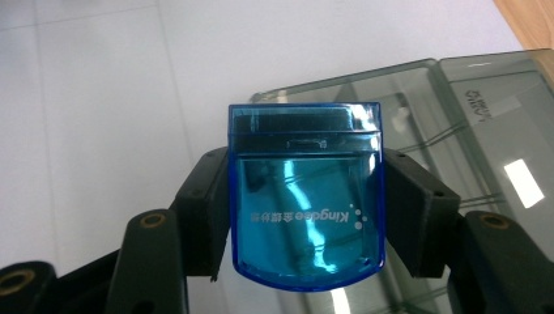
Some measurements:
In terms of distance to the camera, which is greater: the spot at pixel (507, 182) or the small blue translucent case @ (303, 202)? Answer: spot at pixel (507, 182)
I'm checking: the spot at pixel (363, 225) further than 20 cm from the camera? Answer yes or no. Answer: No
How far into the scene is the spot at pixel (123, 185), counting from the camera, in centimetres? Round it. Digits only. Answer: 19
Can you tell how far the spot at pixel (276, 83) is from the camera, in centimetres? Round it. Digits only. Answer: 22
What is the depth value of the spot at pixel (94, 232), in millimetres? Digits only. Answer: 178
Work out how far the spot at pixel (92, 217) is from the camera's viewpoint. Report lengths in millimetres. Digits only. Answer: 181
